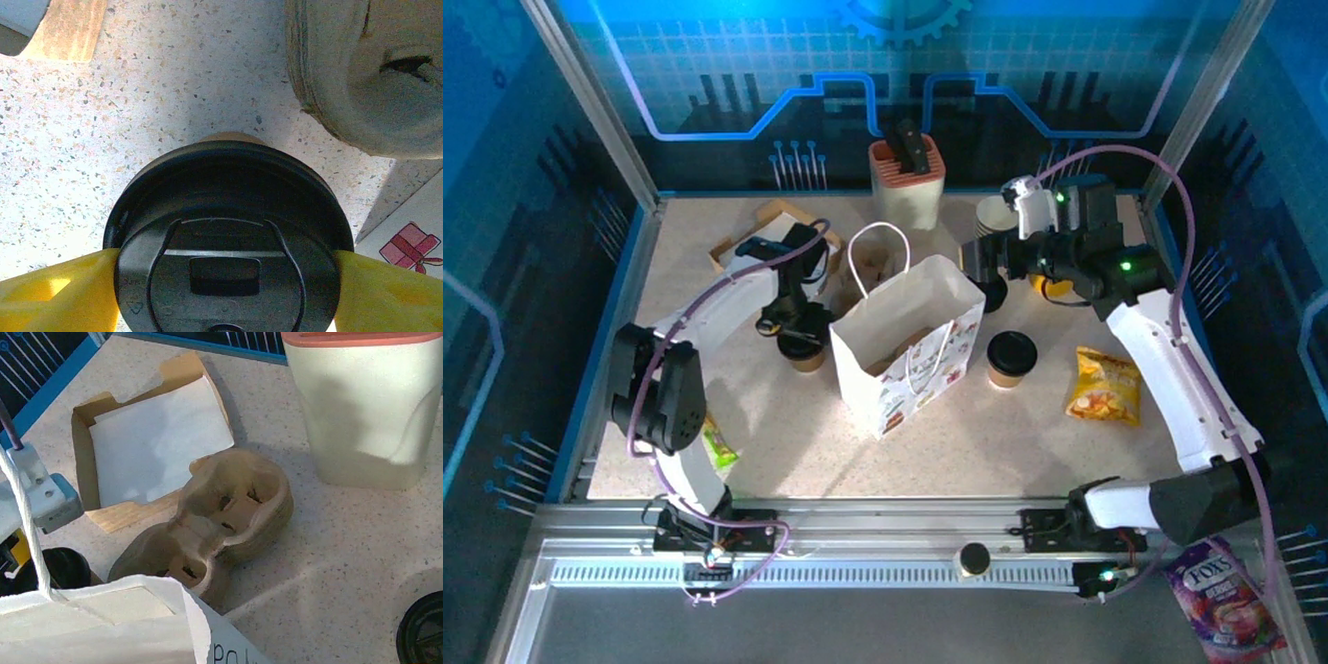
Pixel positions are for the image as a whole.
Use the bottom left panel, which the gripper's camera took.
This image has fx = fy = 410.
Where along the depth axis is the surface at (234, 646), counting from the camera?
20.6 cm.
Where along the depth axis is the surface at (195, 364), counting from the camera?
62.8 cm.
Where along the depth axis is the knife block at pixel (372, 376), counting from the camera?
32.8 cm.
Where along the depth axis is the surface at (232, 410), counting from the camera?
60.5 cm.
